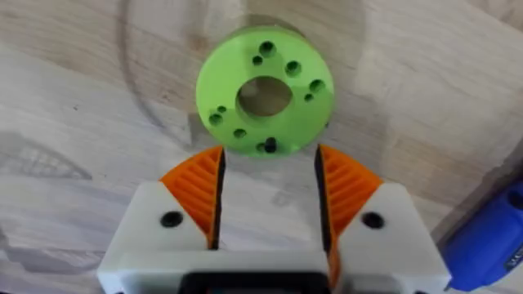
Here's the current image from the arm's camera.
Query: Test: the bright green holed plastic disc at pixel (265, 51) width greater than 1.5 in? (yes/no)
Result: Yes
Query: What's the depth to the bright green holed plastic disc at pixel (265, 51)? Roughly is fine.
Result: About 18 cm
